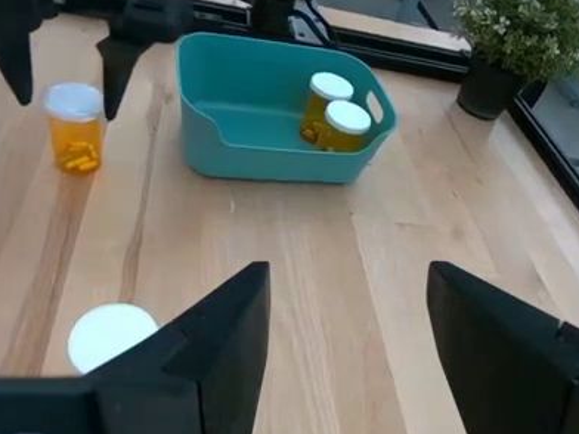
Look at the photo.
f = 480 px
the teal bin seen at <245, 76> fingertip range (centimeters)	42.9
forward TCP travel left to the small amber bottle seen at <331, 89> (centimeters)	38.9
